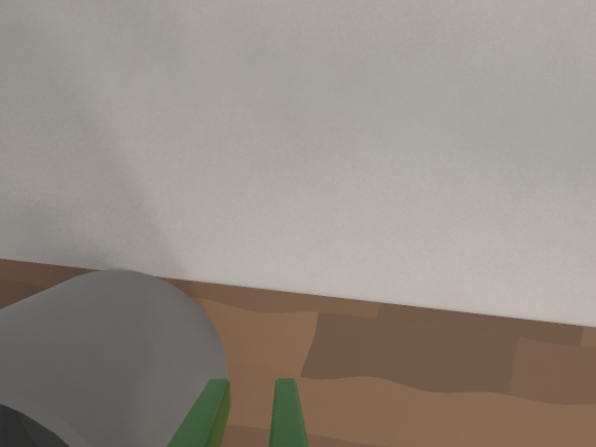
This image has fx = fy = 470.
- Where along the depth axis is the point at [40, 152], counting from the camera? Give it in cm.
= 18.3
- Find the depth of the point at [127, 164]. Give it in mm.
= 184
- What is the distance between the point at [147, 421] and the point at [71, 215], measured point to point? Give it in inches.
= 4.2
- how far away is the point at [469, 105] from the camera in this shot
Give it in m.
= 0.183
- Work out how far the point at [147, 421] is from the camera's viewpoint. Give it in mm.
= 109
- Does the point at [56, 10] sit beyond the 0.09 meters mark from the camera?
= Yes
